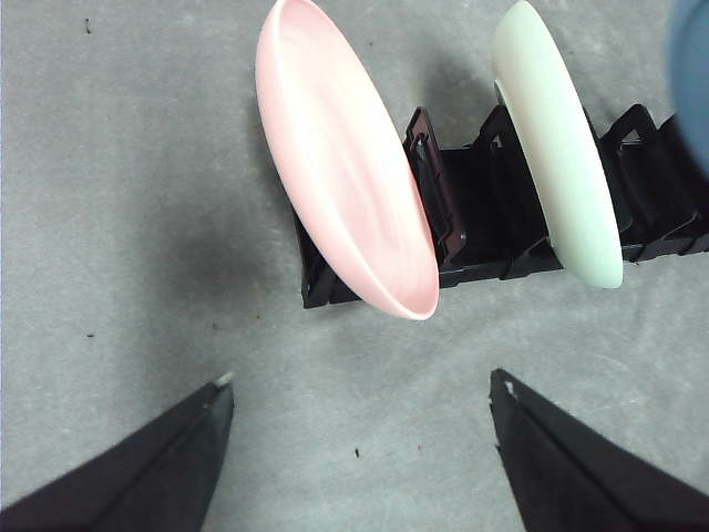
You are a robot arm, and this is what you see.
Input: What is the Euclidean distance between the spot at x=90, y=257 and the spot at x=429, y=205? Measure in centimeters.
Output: It's about 23.5 cm.
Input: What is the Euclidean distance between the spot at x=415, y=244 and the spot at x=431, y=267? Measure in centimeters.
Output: It's about 2.1 cm.
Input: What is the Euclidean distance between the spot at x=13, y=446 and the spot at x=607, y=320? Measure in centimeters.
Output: It's about 42.2 cm.
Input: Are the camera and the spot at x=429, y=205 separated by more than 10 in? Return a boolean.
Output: true
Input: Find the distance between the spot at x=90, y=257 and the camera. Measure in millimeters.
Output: 331 mm, roughly.
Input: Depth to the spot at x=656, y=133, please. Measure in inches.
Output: It's 15.7 in away.
